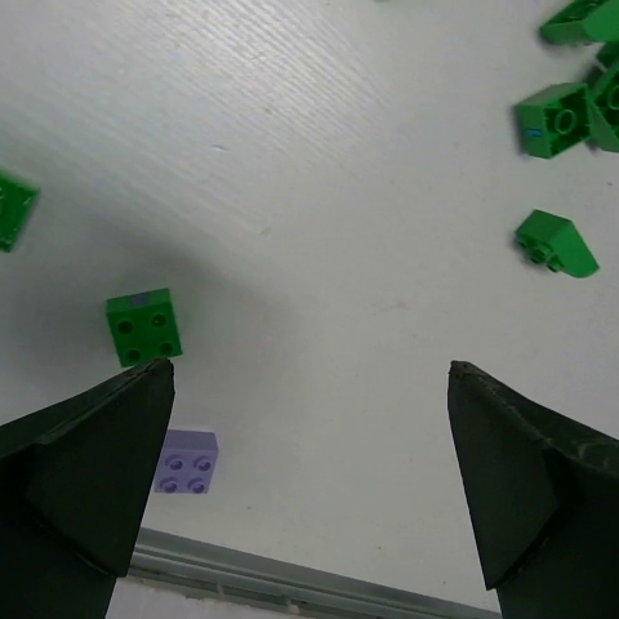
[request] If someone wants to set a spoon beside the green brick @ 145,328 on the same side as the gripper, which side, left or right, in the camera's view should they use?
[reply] Right
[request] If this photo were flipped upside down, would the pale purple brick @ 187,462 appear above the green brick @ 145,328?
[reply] Yes
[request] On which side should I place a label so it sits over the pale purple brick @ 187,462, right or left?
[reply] Left
